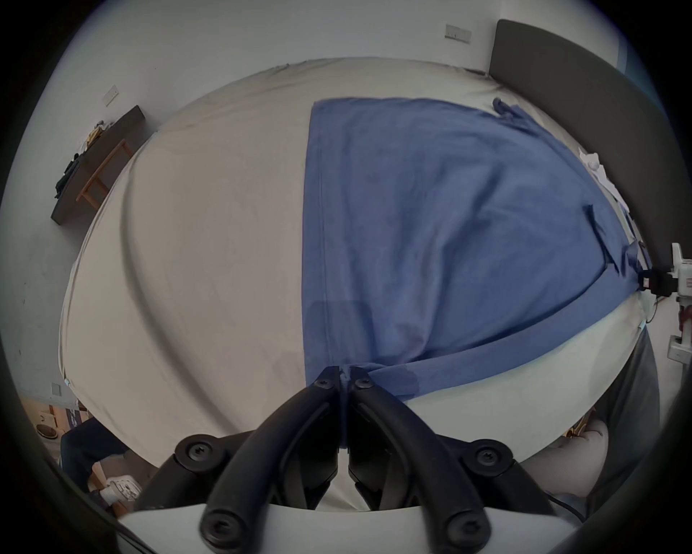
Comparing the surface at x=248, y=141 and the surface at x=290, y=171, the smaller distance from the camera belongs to the surface at x=290, y=171.
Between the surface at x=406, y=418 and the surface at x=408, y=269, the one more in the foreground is the surface at x=406, y=418.
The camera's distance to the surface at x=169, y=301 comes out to 174 mm.
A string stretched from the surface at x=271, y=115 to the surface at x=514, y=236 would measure 469 mm.
